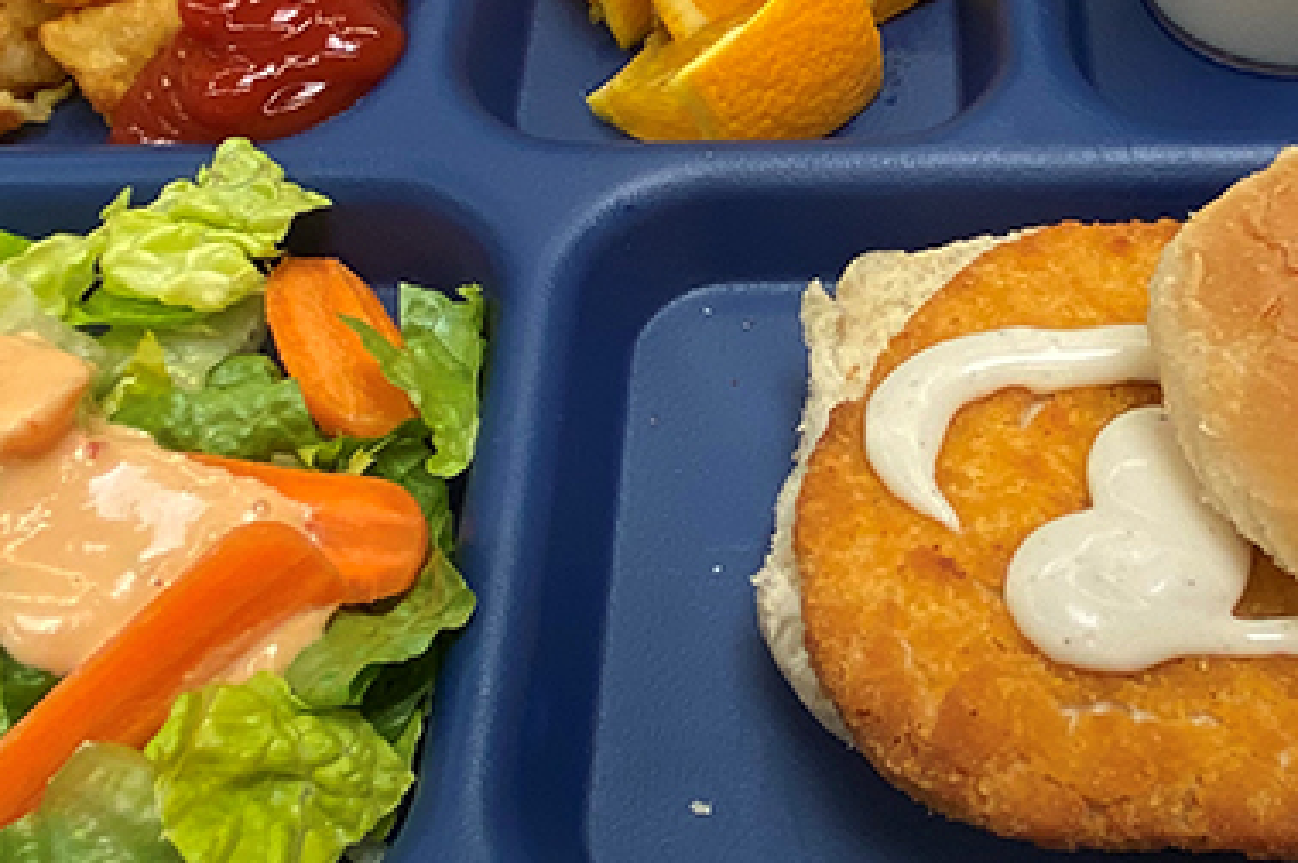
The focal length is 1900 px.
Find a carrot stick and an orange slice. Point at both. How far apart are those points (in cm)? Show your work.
Carrot stick: pixel (142, 669), depth ≈ 24.6 cm
Orange slice: pixel (758, 70), depth ≈ 31.8 cm
Offset across the image ≈ 11.2 cm
Depth offset = 31.8 − 24.6 = 7.2 cm
Straight-line distance = √(offset across the image² + depth offset²) = √(11.2² + 7.2²) = 13.3 cm
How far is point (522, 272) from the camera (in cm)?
30.1
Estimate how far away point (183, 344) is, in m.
0.295
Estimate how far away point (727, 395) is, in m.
0.313
